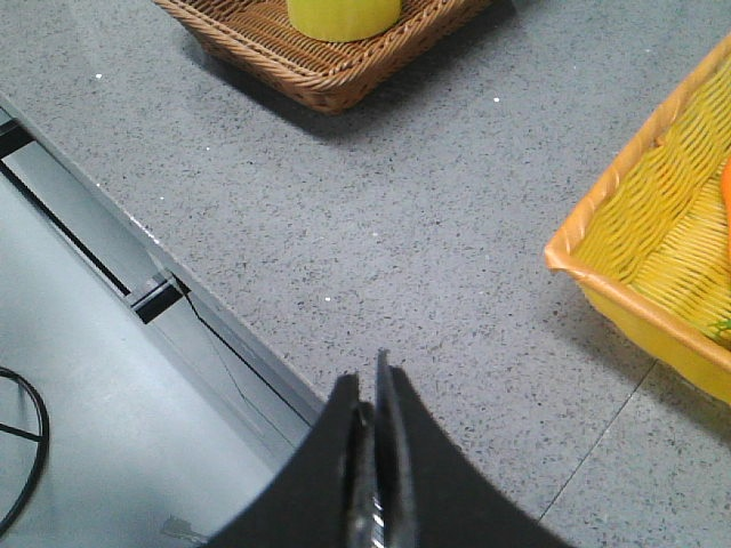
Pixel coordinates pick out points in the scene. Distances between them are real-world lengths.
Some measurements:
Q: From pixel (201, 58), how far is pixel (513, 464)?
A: Approximately 448 mm.
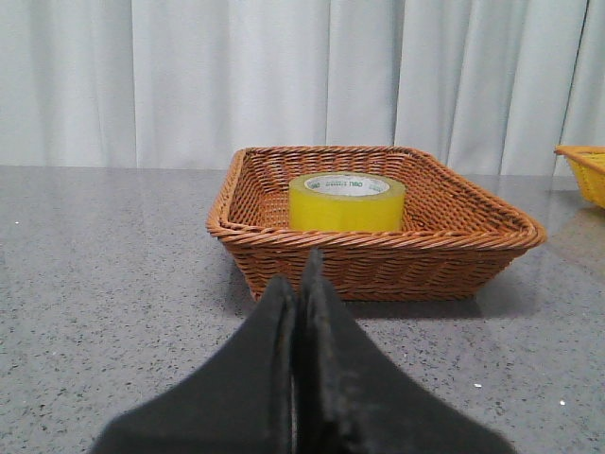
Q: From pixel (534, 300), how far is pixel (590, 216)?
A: Approximately 284 mm.
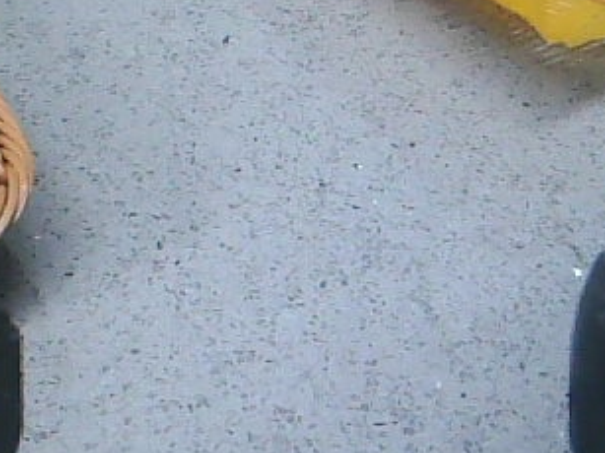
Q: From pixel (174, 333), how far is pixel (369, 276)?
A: Approximately 73 mm.
